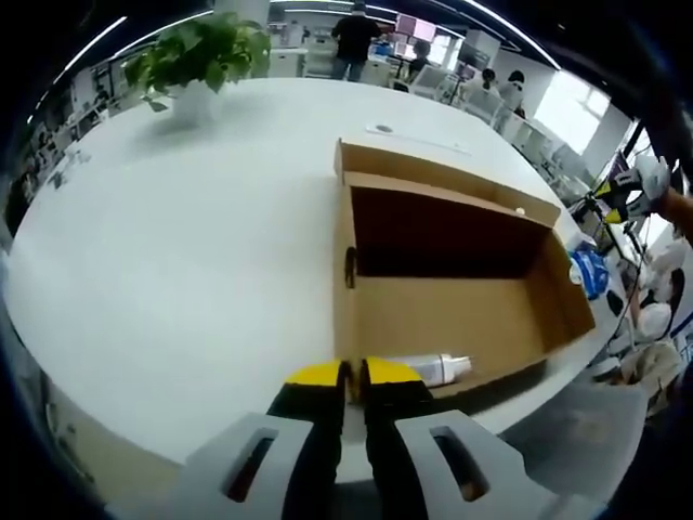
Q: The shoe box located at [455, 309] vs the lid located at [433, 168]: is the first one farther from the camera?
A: no
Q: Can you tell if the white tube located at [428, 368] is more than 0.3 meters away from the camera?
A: no
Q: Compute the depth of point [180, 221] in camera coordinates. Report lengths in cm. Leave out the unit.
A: 23.1
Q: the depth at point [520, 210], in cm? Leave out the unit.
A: 29.1
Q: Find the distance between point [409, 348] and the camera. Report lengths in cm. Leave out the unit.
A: 18.8
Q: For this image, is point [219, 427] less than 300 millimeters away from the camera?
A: yes
